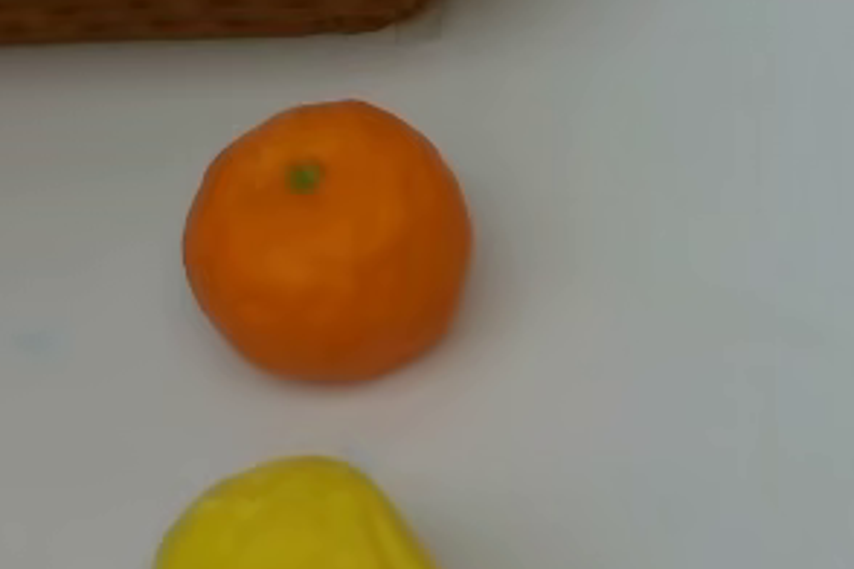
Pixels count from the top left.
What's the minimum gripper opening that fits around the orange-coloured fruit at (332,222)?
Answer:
0.069 m wide.
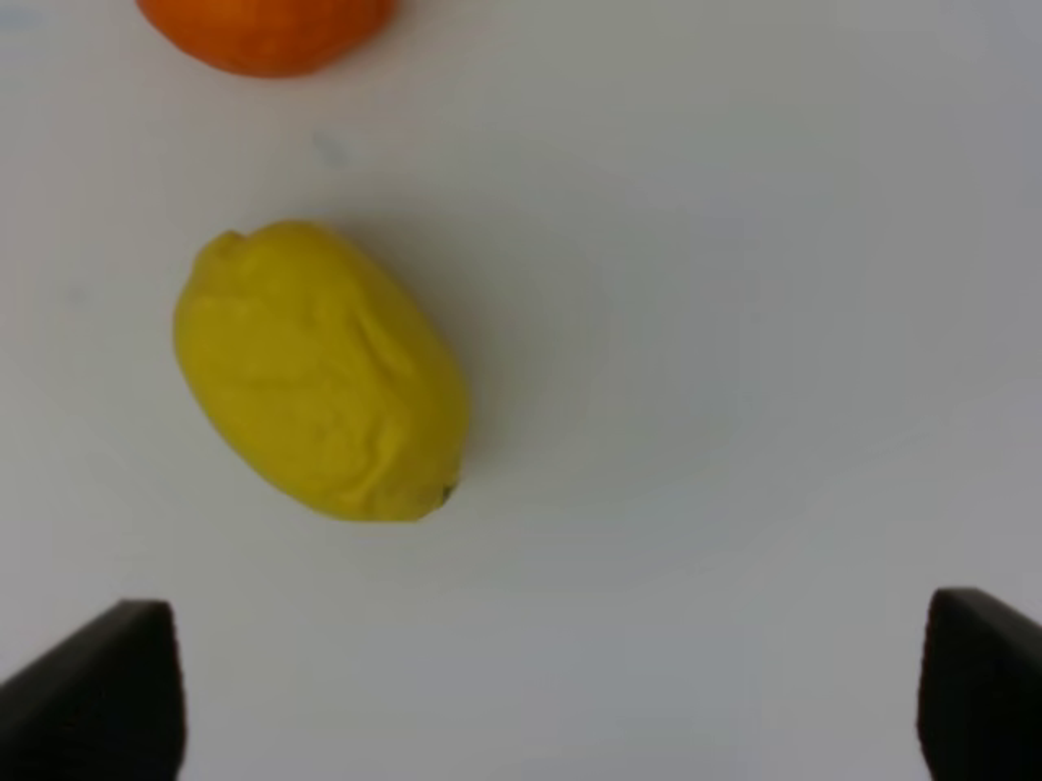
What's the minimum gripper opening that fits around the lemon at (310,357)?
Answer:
0.056 m wide.
